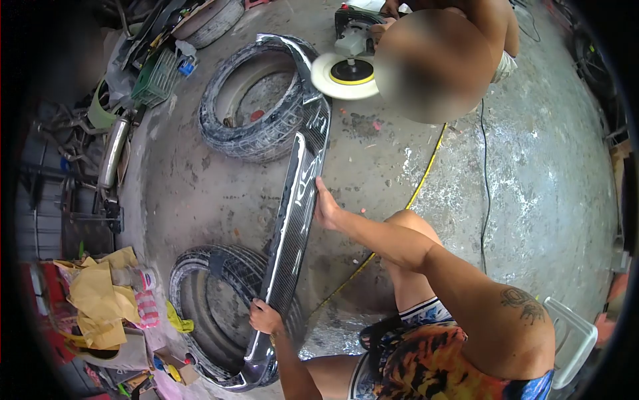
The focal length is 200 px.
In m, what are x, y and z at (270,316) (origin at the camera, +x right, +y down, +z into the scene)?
(-0.154, 0.310, 0.489)

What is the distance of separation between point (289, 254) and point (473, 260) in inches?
27.25

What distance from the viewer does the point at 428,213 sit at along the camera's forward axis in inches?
26.94

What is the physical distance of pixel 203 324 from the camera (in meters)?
0.902

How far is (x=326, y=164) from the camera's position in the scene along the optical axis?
31.98 inches

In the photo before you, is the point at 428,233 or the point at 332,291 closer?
the point at 428,233

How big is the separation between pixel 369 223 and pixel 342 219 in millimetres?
66

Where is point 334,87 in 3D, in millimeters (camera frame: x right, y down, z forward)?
(22, -340, 525)

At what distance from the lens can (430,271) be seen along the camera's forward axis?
0.295m

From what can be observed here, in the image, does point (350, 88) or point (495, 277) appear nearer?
point (350, 88)

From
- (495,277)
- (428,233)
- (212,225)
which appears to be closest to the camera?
(428,233)

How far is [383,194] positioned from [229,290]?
2.899 feet

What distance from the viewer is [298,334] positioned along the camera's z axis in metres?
0.662

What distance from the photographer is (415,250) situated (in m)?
0.333

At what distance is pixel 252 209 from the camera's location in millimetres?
886

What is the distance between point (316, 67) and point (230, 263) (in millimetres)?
715

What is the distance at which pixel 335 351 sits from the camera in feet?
2.437

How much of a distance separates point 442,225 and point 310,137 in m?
0.560

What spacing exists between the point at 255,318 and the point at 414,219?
0.500 metres

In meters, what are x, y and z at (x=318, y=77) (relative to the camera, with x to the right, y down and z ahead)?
(-0.023, -0.391, 0.540)

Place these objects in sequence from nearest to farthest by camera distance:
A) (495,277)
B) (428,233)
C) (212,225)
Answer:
(428,233), (495,277), (212,225)

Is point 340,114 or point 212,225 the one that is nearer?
point 340,114

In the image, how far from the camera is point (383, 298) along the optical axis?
2.360ft
